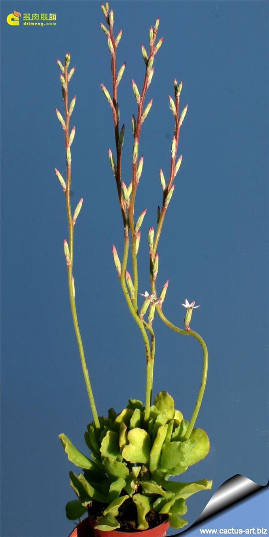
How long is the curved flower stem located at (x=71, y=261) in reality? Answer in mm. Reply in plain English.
Tip to tip, the curved flower stem located at (x=71, y=261) measures about 231 mm.
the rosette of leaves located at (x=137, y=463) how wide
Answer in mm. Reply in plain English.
The width across the rosette of leaves located at (x=137, y=463) works out to 101 mm.
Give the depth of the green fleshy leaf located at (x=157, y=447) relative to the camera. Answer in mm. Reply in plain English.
Judging by eye, the green fleshy leaf located at (x=157, y=447) is 536 mm from the camera.
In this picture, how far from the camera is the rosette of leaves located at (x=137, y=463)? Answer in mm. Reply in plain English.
The rosette of leaves located at (x=137, y=463) has a depth from the camera of 575 mm.
